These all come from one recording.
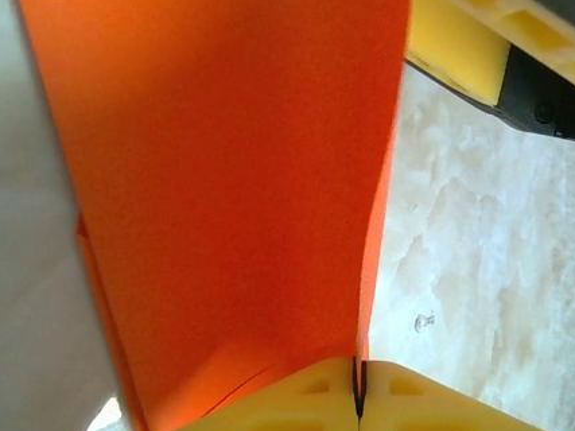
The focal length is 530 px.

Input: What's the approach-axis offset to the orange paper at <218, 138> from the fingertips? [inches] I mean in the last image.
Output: The orange paper at <218, 138>: 1.3 inches.
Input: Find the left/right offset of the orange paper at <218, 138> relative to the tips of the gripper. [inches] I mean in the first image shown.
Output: Approximately 1.1 inches left.
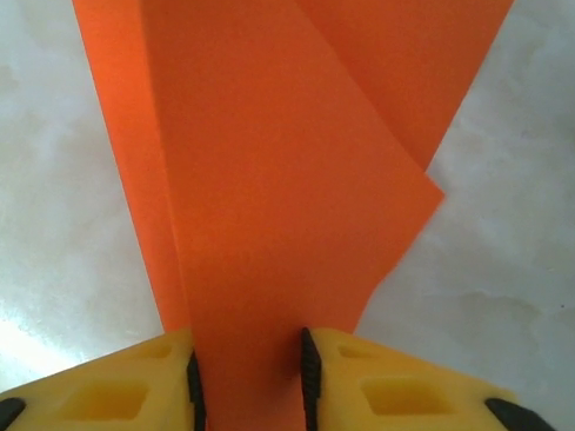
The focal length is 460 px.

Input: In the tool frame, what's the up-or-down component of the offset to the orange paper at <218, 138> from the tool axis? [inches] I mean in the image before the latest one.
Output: Moving 1.4 inches up aligns it.
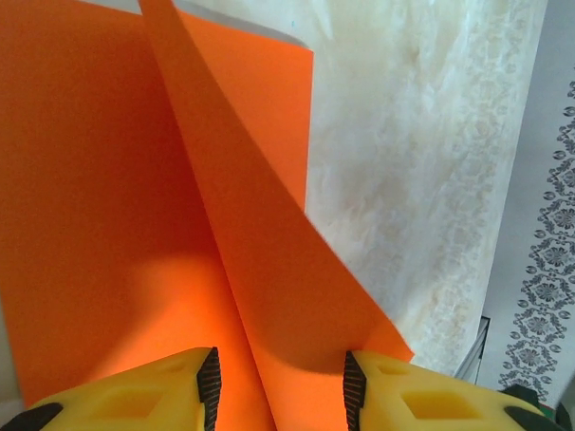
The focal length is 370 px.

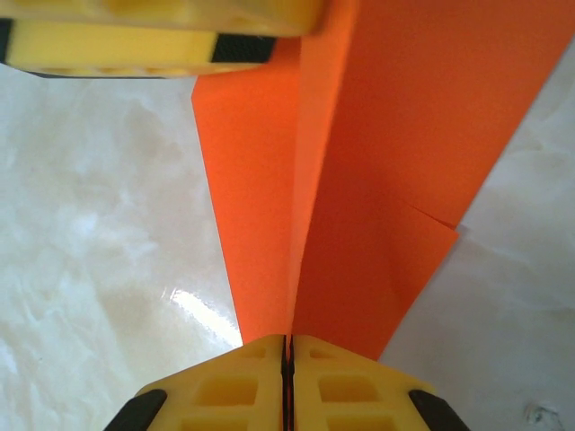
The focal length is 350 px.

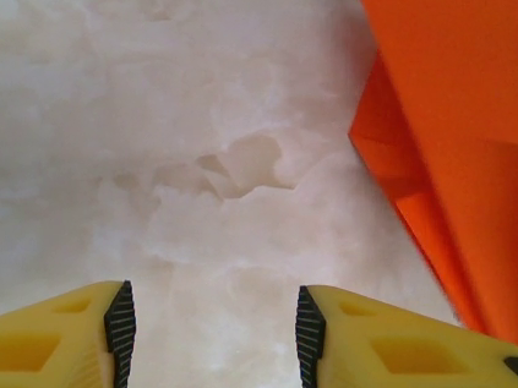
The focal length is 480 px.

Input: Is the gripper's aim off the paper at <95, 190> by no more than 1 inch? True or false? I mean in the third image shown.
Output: False
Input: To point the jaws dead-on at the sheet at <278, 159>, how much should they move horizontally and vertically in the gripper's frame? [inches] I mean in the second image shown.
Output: Just 0.2 inches right and 1.4 inches up.
